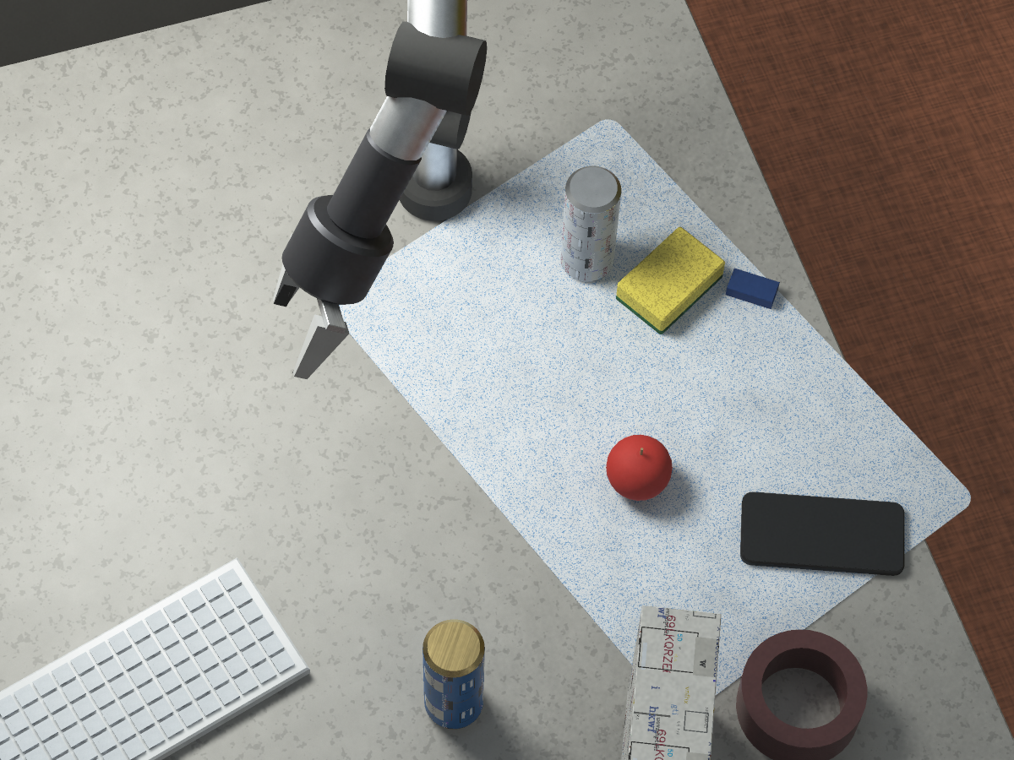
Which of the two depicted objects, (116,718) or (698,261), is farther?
(698,261)

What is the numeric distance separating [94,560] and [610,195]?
588 millimetres

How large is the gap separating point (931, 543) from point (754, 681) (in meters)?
0.85

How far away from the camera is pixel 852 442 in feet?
7.66

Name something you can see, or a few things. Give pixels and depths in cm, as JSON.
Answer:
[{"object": "can", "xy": [590, 223], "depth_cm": 231.5}]

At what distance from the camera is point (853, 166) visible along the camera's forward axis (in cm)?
321.4

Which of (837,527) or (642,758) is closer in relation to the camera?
(642,758)

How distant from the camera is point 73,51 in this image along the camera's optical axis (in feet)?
8.32

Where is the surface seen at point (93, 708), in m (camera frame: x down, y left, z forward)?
(0.292, 0.367, 2.177)

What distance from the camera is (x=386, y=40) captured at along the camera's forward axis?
2550 millimetres

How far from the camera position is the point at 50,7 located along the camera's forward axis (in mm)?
2468

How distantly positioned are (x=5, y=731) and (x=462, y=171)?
0.70 metres

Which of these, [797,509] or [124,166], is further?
[124,166]

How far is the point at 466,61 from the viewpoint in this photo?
178.1 centimetres

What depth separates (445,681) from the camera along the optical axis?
208.8 centimetres

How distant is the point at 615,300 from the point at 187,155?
1.511 ft

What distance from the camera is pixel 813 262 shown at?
3143mm

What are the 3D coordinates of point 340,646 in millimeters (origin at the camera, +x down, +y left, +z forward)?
(242, 152, 2227)
